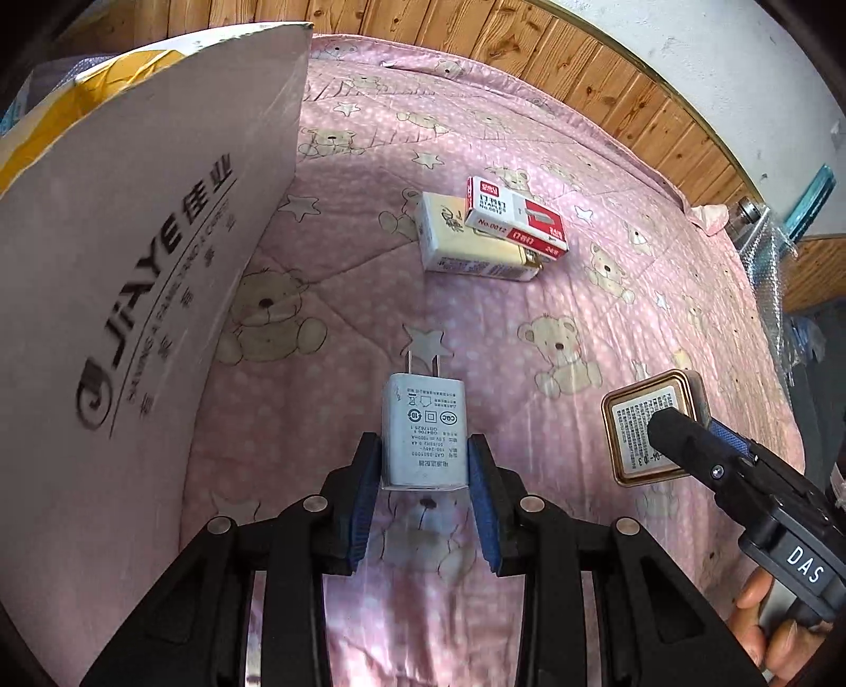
**Jaw opening for the white charger?
A: 3.1 centimetres
B: 6.4 centimetres
C: 13.0 centimetres**
A: 3.1 centimetres

